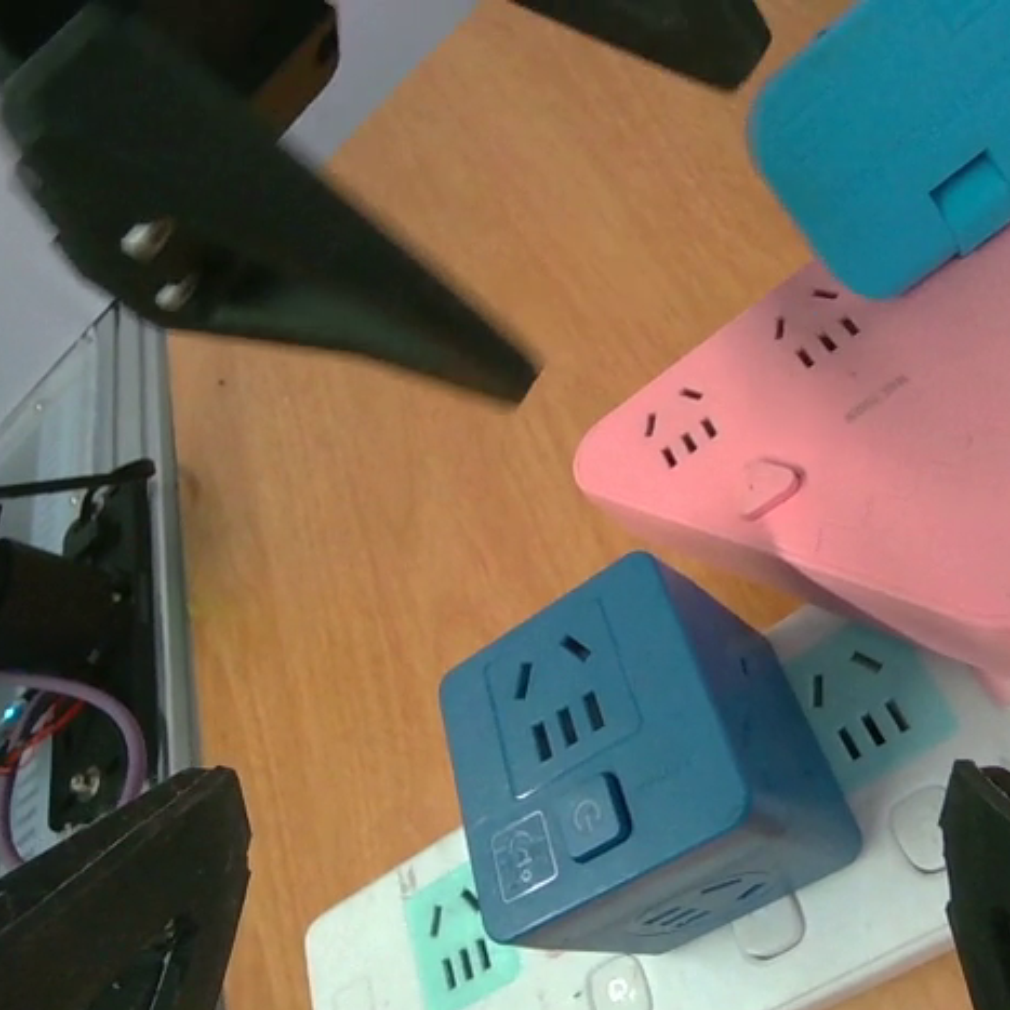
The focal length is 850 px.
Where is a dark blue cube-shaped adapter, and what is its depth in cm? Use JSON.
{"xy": [647, 788], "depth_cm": 14.9}
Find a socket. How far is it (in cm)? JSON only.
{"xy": [907, 459], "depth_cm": 17.7}
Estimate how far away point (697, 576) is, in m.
0.268
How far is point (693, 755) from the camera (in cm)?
14.7
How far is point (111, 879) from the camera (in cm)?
7.0
